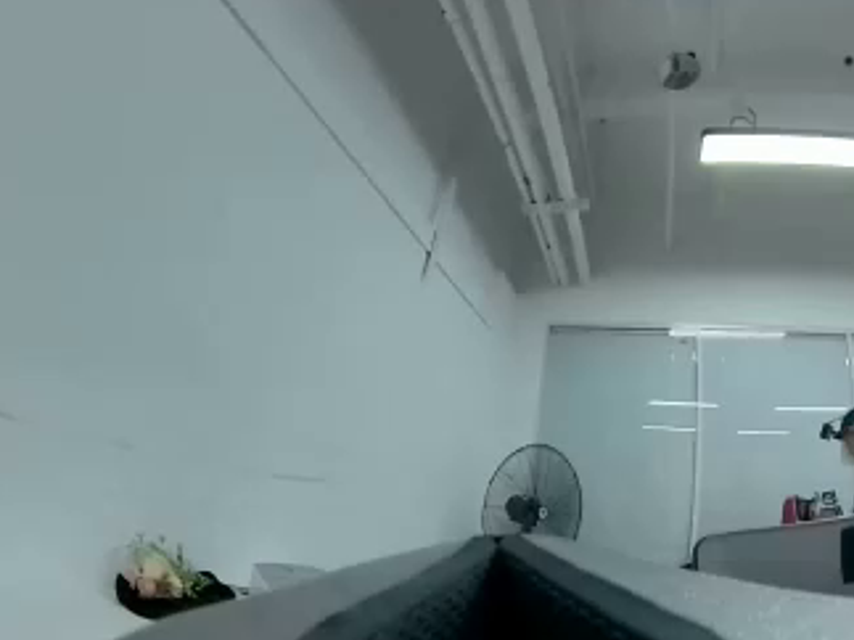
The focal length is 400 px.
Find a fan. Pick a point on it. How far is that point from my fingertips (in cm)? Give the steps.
Where the fingertips would meet: at (513, 529), depth: about 11.0 cm
Fan: at (532, 495), depth: about 229.5 cm
Ahead = object depth - fingertip depth = 229.5 - 11.0 = 218.5 cm
Right of the fingertips: about 27.3 cm
Down from the fingertips: about 84.8 cm
Total distance = sqrt(ahead^2 + right^2 + down^2) = sqrt(218.5^2 + 27.3^2 + 84.8^2) = 236.0 cm
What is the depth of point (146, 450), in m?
0.719
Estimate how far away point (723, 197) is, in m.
2.804
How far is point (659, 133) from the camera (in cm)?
258.9
